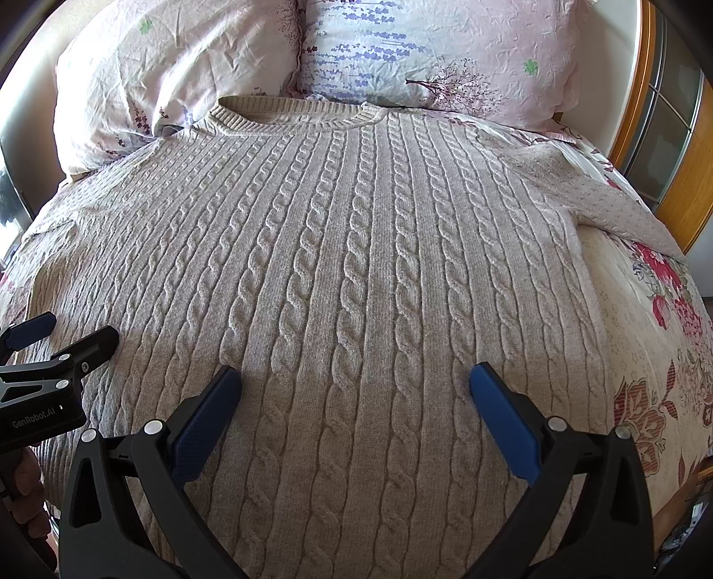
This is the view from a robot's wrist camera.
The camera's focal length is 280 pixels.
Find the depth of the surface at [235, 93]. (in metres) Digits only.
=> 0.261
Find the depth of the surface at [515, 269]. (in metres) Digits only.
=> 0.141
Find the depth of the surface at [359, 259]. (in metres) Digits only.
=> 0.141
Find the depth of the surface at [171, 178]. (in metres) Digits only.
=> 0.190
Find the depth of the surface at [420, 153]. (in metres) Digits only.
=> 0.211
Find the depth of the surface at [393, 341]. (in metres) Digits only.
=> 0.117
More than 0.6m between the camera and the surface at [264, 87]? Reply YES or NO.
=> NO
